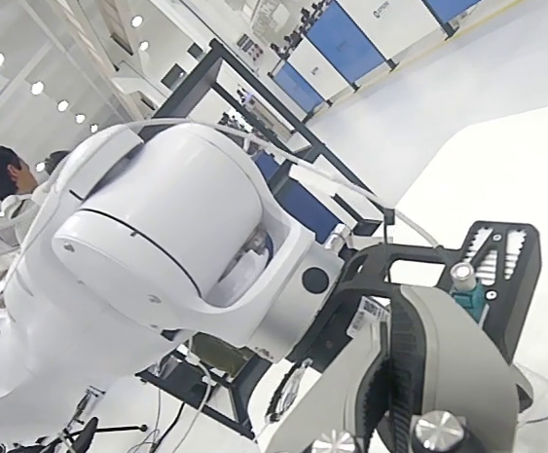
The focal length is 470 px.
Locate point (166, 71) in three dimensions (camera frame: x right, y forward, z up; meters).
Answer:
(-1.207, 6.415, 1.852)

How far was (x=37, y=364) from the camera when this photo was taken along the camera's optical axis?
29.9cm

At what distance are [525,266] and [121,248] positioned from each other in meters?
0.186

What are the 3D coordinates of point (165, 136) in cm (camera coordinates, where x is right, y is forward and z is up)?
(-5.4, 28.0, 4.7)

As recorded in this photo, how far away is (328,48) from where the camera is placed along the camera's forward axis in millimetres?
5796

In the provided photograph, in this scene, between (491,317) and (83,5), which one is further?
(83,5)

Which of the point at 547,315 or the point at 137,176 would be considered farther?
the point at 547,315

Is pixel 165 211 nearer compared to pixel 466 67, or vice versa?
pixel 165 211

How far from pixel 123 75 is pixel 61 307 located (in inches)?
270.88

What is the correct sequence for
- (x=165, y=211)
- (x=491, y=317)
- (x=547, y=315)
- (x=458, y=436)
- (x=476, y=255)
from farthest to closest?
(x=547, y=315)
(x=165, y=211)
(x=476, y=255)
(x=491, y=317)
(x=458, y=436)

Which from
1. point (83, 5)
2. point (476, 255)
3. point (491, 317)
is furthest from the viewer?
point (83, 5)

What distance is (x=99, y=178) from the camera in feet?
0.866

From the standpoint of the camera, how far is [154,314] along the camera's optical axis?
0.260 metres

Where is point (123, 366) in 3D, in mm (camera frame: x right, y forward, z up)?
(-93, 305, -88)

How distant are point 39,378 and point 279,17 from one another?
6.476m

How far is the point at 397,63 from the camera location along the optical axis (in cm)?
533.0

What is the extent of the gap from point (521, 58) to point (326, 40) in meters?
3.209

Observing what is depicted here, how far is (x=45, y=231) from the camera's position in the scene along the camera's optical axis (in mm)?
268

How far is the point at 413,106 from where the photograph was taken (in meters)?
4.000

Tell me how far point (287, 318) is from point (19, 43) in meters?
6.919

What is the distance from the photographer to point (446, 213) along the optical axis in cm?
61.9

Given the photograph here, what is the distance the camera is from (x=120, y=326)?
28.1cm
